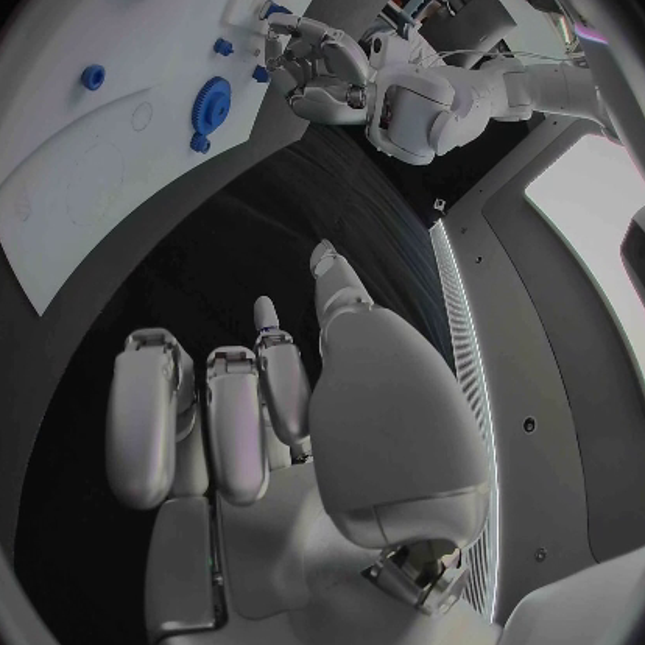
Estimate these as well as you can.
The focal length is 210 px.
(1) Would you say the spot at pixel (471,329) or the spot at pixel (167,140) is farther from the camera? Tell me briefly.
Solution: The spot at pixel (471,329), I'd say.
(2) Next, the distance between the spot at pixel (373,158) and the spot at pixel (441,243). Tell me briefly.
Solution: They're about 1.28m apart.
(3) Depth of the spot at pixel (373,158) from the viewer? Tell me briefly.
Solution: Roughly 2.47m from the viewpoint.
(4) Quick sanity check: the spot at pixel (499,245) more than 3m out from the camera?
Solution: Nope
(5) Compare the depth of the spot at pixel (441,243) and the spot at pixel (405,289). Which is farther? Tell me briefly.
Solution: The spot at pixel (441,243) is the farther one.
(6) Can you measure the spot at pixel (471,329) to the spot at pixel (410,295)? Tell me briefly.
Solution: Close to 0.63m.
(7) does the spot at pixel (410,295) sit further than 0.75m away from the lens
Solution: Yep
(8) The spot at pixel (499,245) to the spot at pixel (405,289), how far? Tell me briefly.
Solution: The distance is about 1.17m.
